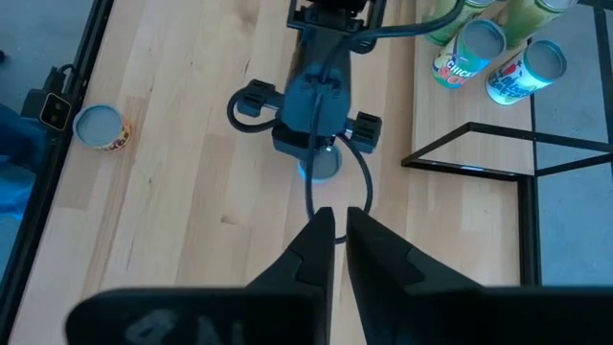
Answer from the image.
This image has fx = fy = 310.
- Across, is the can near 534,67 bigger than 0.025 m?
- yes
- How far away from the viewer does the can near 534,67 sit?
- Looks like 42.8 cm.
